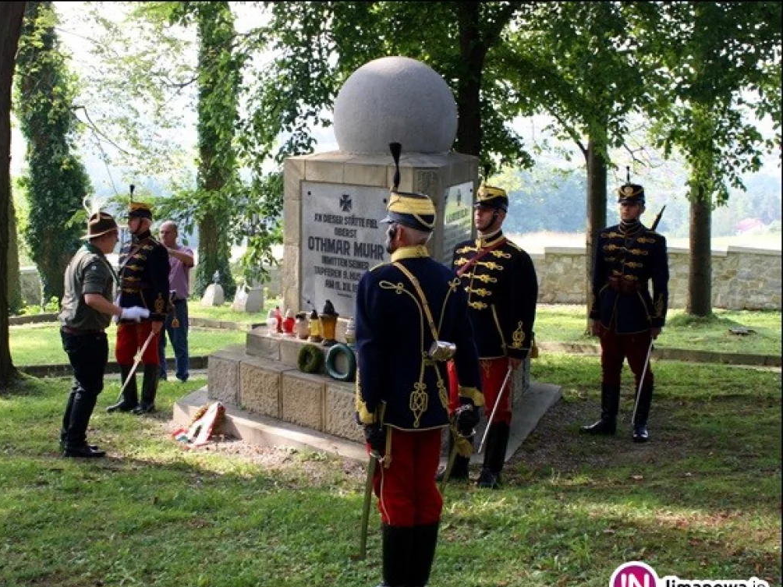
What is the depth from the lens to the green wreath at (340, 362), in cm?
860.9
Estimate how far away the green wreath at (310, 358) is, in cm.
887.5
